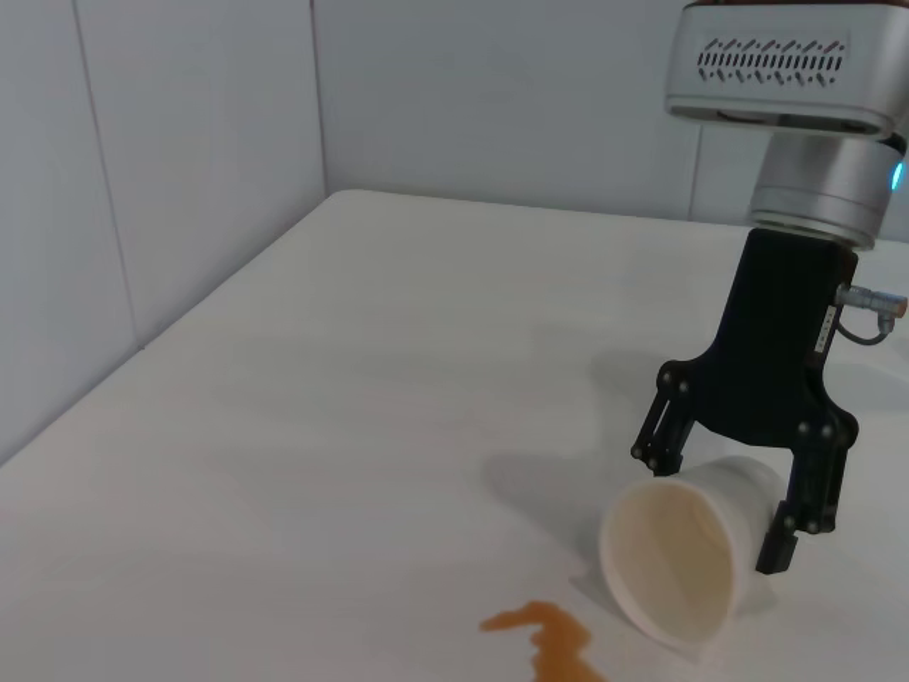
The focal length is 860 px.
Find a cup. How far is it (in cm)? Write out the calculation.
Location: (675, 561)
Edges: (628, 619), (745, 458)
Size in pixels = √((745 − 628)² + (619 − 458)²) = 199 px
Physical size ≈ 10.4 cm
Depth = focal length × physical size ÷ size in pixels = 860 × 10.4 ÷ 199 = 44.9 cm
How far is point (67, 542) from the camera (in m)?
0.45
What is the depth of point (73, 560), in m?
0.44
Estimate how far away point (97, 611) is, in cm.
40.7
